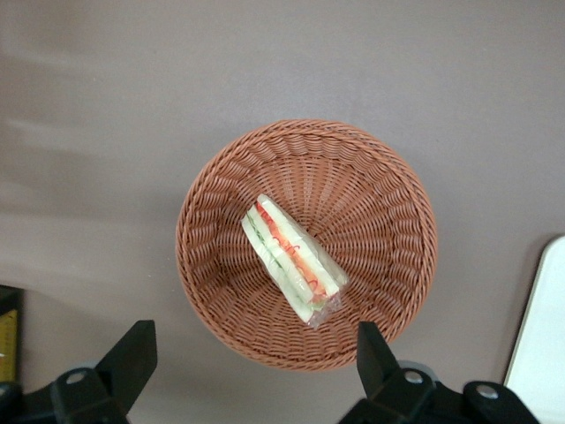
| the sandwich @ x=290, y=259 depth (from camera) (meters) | 0.34 |
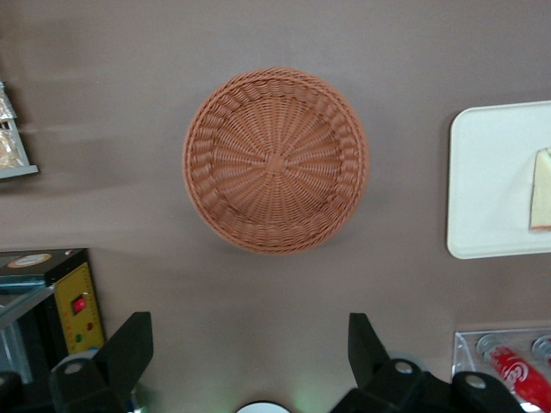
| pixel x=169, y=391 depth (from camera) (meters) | 0.70 |
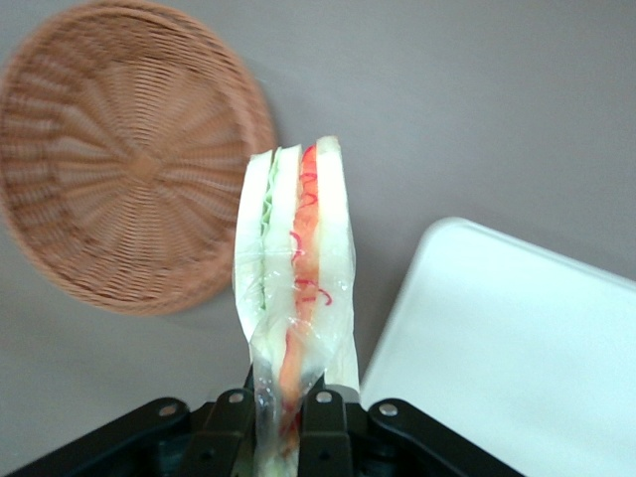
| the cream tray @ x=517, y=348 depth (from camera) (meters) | 0.40 |
